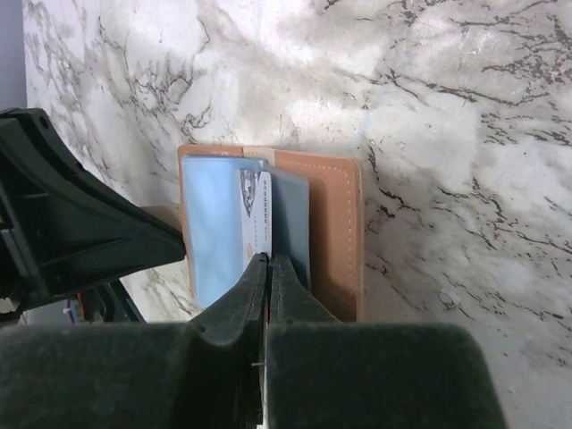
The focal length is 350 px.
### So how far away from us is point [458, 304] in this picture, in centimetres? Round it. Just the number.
12

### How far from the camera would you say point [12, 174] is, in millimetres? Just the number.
177

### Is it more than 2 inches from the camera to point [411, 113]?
yes

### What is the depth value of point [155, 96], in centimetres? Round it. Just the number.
24

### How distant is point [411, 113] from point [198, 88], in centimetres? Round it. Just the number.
13

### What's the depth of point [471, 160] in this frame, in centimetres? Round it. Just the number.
11

